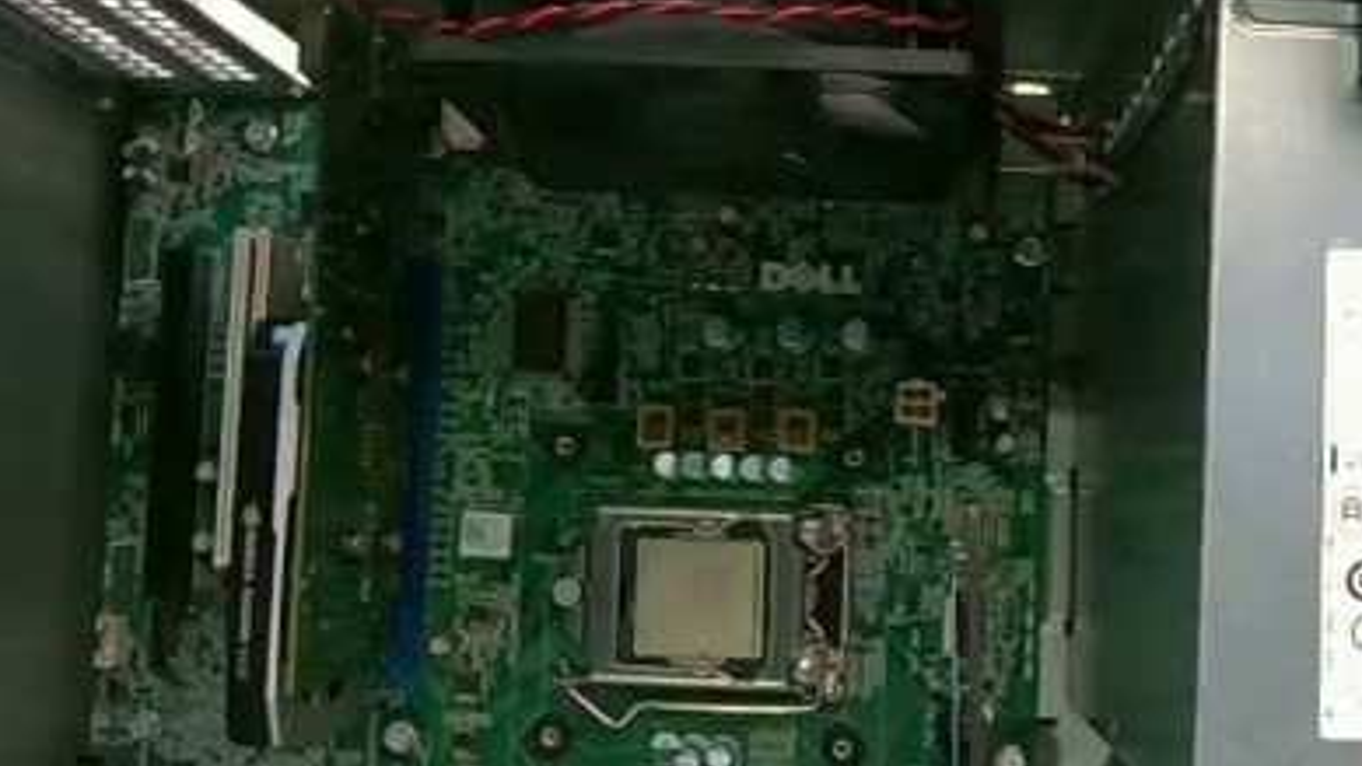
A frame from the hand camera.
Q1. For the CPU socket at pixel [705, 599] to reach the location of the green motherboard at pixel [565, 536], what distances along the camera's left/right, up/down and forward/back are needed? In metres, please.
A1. left by 0.037, then up by 0.016, then forward by 0.006

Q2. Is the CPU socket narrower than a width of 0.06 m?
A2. Yes

